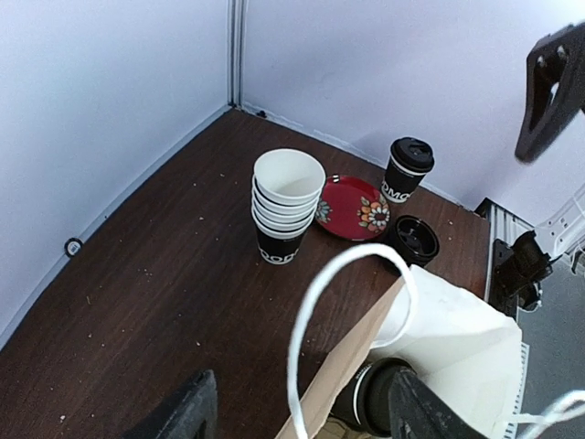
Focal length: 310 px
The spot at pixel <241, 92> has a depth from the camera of 30.3 inches.
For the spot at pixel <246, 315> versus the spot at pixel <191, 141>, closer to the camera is the spot at pixel <246, 315>.
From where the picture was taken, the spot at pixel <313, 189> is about 15.1 inches away.
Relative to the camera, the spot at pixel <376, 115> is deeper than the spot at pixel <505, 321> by 18.4 inches.
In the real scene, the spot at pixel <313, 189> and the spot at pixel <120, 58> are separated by 15.6 inches, point to point.
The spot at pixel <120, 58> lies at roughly 15.8 inches from the camera.
